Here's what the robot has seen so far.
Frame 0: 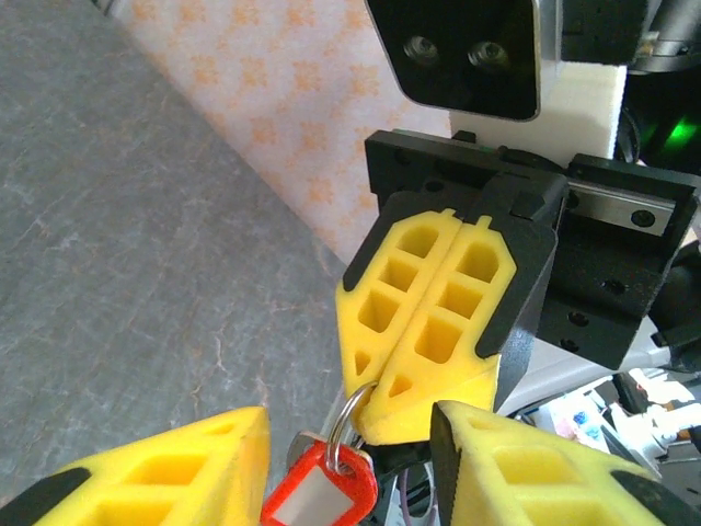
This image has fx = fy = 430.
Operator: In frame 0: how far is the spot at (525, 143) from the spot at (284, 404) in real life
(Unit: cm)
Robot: ~41.5 centimeters
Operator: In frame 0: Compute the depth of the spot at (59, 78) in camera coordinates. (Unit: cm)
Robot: ~53.2 centimeters
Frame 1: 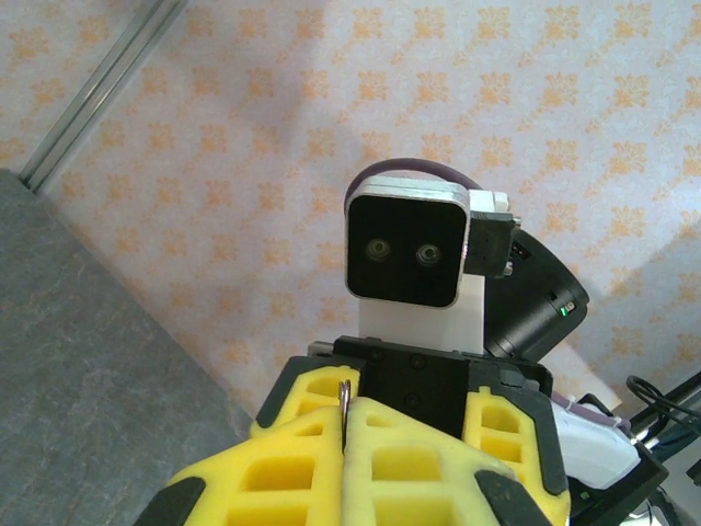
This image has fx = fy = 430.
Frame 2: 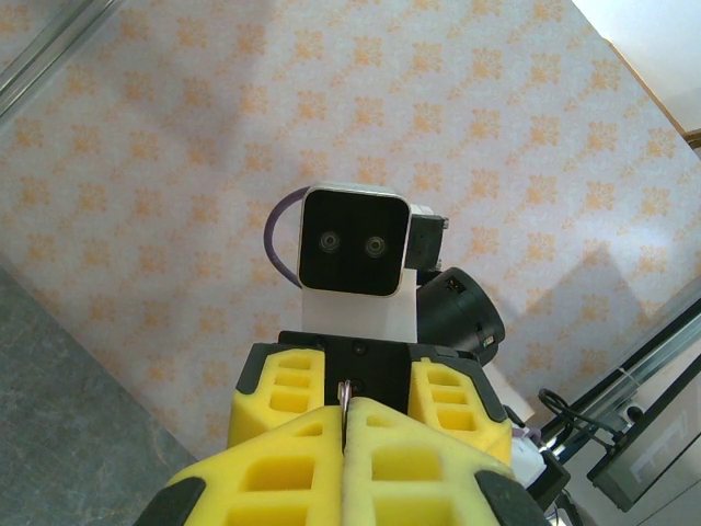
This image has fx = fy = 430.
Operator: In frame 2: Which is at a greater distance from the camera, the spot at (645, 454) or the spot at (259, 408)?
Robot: the spot at (645, 454)
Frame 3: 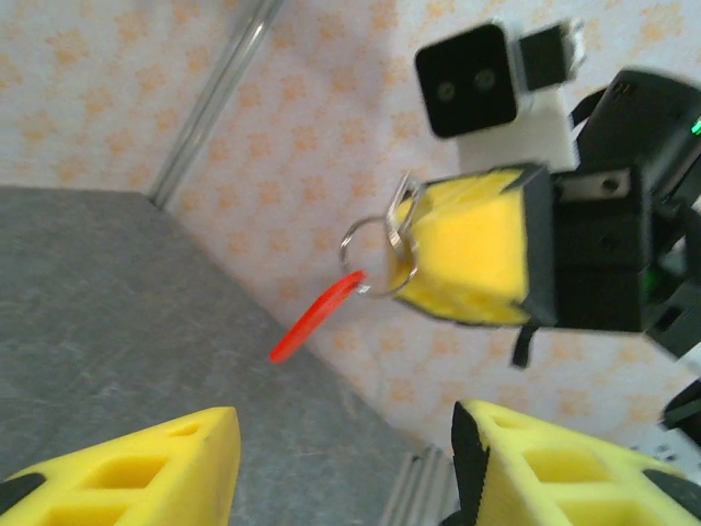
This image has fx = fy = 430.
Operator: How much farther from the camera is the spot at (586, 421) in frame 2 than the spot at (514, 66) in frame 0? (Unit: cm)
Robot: 51.5 centimeters
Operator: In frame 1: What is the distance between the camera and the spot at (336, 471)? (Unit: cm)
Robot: ~6.4 centimeters
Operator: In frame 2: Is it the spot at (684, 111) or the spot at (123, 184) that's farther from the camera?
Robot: the spot at (684, 111)
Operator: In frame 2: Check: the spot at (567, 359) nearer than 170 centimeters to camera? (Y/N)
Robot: Y
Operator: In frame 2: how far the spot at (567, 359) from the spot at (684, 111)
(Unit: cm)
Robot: ~117.2 centimeters
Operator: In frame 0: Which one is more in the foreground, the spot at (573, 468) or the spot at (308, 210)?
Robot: the spot at (573, 468)
